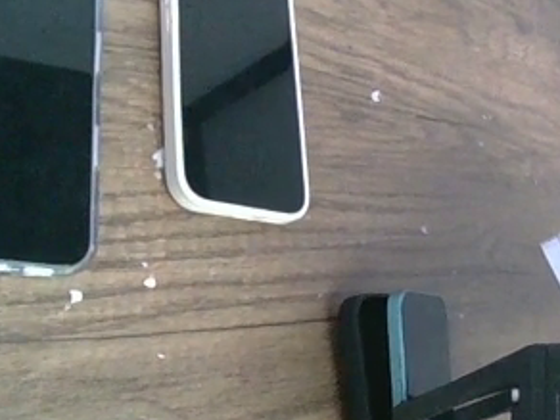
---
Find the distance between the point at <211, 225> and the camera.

34.7 centimeters

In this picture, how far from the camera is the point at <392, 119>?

45.7 centimeters

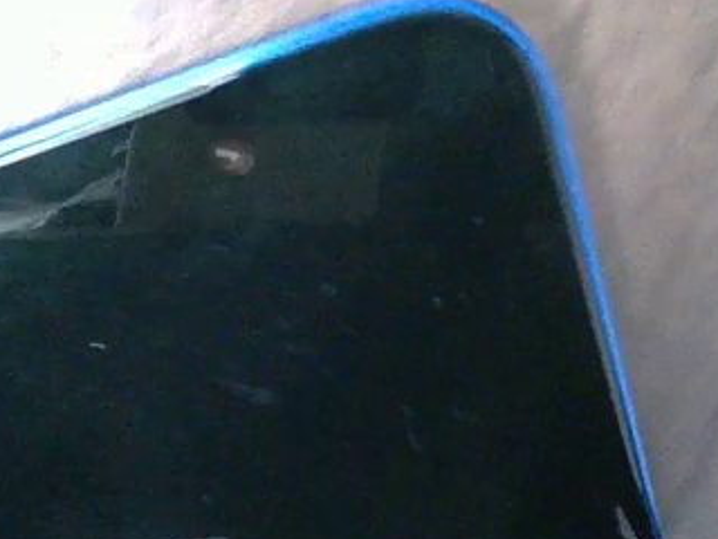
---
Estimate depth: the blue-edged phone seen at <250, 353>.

8.8 centimeters

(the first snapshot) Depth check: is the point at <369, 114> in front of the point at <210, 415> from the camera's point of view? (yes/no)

no

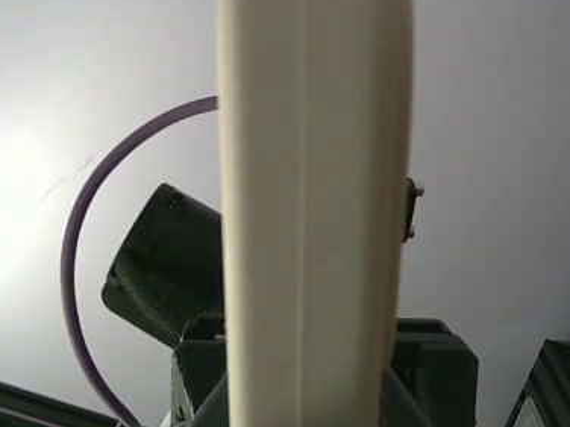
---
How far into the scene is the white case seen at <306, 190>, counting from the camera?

4.8 centimeters

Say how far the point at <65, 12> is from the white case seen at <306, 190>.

64.3 centimeters

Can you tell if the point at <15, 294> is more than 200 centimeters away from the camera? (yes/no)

no

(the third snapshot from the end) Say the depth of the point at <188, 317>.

32.6 centimeters

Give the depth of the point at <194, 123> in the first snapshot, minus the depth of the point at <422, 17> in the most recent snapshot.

-24.4 centimeters

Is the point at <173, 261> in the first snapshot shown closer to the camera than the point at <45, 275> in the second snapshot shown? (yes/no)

no

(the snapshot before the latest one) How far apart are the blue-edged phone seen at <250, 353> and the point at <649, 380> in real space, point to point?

4.4 centimeters

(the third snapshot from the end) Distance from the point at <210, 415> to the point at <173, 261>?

6.7 centimeters

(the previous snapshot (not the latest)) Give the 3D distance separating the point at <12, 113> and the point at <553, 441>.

6.5 centimeters

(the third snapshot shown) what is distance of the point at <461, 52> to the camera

59.1 centimeters

